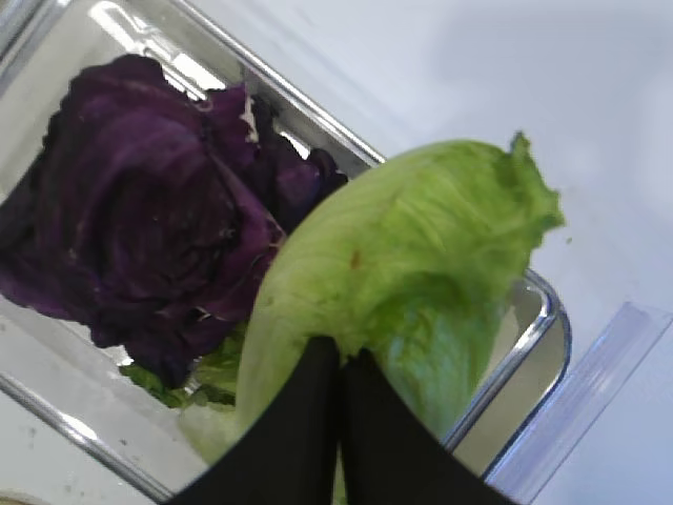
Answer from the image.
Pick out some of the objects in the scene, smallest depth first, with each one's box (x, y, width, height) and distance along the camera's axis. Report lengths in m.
1. purple cabbage: [0, 56, 346, 331], 0.173 m
2. clear plastic container: [0, 0, 571, 502], 0.215 m
3. clear plastic strip: [487, 303, 186, 202], 0.227 m

